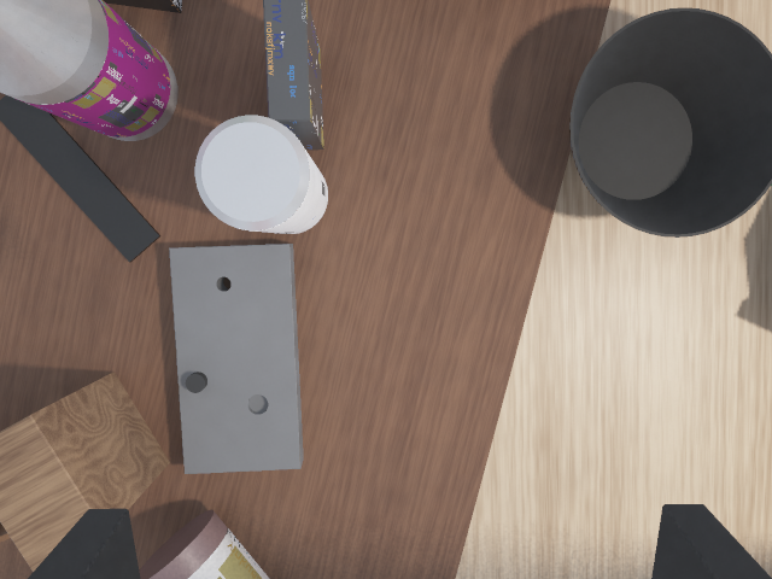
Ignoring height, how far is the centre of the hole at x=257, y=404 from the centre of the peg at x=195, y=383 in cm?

4.3 cm.

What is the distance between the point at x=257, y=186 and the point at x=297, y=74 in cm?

7.4 cm.

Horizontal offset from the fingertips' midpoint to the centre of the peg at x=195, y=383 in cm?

12.5 cm.

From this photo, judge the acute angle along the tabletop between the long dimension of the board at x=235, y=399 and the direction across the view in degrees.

88 deg.

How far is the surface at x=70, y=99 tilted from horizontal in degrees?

90 deg.

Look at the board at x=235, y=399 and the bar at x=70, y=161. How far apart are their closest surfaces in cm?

1.4 cm.

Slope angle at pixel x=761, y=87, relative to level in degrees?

69 deg.

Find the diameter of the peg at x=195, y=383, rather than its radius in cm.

1.3 cm.

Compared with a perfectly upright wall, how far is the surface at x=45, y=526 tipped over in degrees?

90 deg.

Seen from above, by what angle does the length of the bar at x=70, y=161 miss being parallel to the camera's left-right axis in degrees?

49 deg.

